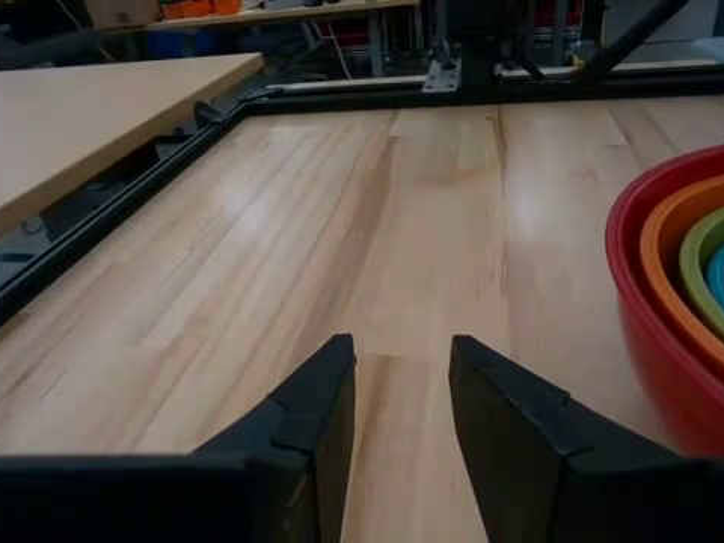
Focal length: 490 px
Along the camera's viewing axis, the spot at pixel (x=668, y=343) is 0.16 m out.
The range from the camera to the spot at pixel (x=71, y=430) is 0.29 m.
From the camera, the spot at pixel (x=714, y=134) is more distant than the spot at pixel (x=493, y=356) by 0.44 m.
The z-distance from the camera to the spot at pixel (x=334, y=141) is 0.65 m.
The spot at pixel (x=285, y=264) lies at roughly 0.42 m from the camera.
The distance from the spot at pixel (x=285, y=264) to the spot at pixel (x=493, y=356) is 0.34 m.
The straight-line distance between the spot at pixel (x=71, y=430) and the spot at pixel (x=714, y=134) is 0.67 m.
